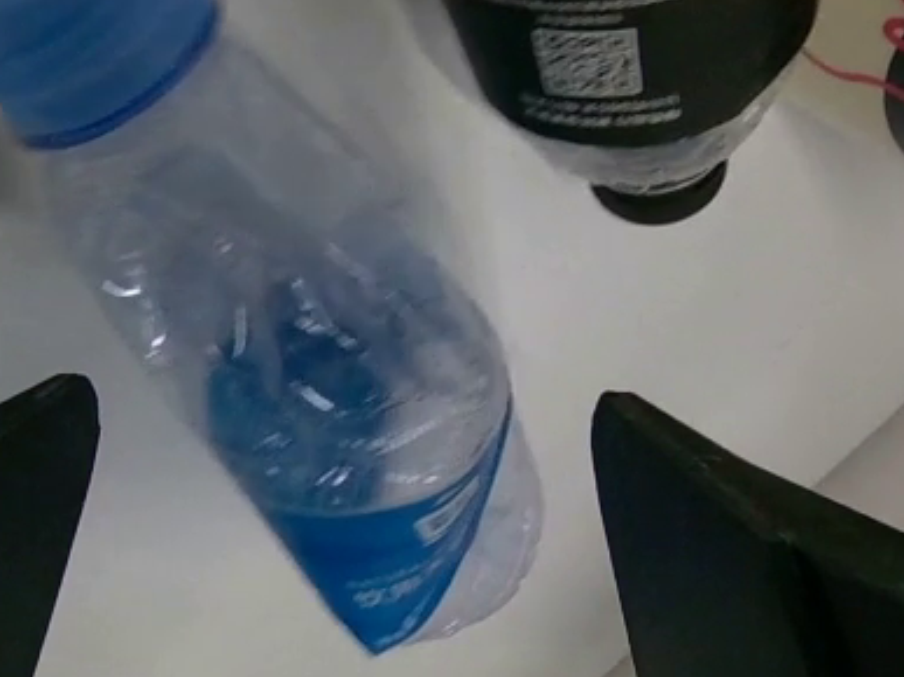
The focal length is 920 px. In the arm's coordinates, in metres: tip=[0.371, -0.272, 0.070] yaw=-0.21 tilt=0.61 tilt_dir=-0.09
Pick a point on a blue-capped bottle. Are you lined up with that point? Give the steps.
Blue-capped bottle: pixel (248, 255)
Spot straight below the gripper: (230, 267)
Error right in the image ~ 0.004 m
Error up in the image ~ 0.000 m
Image right, in the arm's axes = (cos(yaw), sin(yaw)) = (cos(-0.21), sin(-0.21)) = (0.978, -0.208)
Image up, in the arm's axes = (-sin(yaw), cos(yaw)) = (0.208, 0.978)
Move = error right * image right + error up * image up = 0.004 * (0.978, -0.208) + 0.000 * (0.208, 0.978) = (0.004, -0.001) m
Target = tip + move = (0.371, -0.272) + (0.004, -0.001) = (0.375, -0.273) m
Length of the move = sqrt(0.004**2 + (-0.001)**2) = 0.004 m
Lined up (within 0.02 m)? 0.004 < 0.02, so yes
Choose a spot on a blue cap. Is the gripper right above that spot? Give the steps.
Blue cap: pixel (73, 10)
Spot straight below the gripper: (230, 267)
Error right in the image ~ -0.015 m
Error up in the image ~ 0.055 m
Image right, in the arm's axes = (cos(yaw), sin(yaw)) = (cos(-0.21), sin(-0.21)) = (0.978, -0.208)
Image up, in the arm's axes = (-sin(yaw), cos(yaw)) = (0.208, 0.978)
Move = error right * image right + error up * image up = -0.015 * (0.978, -0.208) + 0.055 * (0.208, 0.978) = (-0.003, 0.057) m
Target = tip + move = (0.371, -0.272) + (-0.003, 0.057) = (0.368, -0.215) m
Length of the move = sqrt((-0.003)**2 + 0.057**2) = 0.057 m
Lined up (within 0.02 m)? 0.057 >= 0.02, so no
